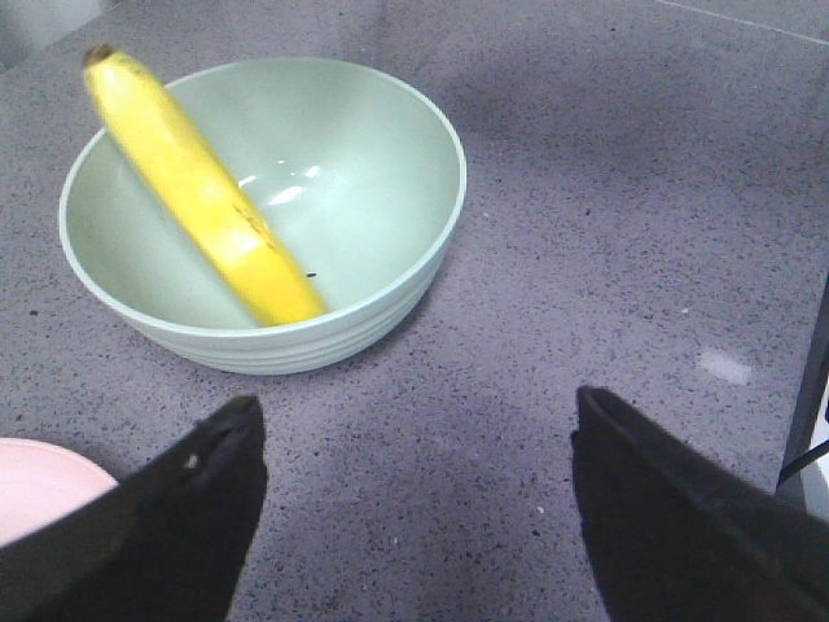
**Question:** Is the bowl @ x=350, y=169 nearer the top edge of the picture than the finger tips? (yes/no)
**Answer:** yes

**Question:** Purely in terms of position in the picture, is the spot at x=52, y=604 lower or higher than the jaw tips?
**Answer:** lower

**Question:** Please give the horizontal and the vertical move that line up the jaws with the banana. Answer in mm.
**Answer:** left by 101 mm, up by 10 mm

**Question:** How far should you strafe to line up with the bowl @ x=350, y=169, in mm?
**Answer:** left by 37 mm

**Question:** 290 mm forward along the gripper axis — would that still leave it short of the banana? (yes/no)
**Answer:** no

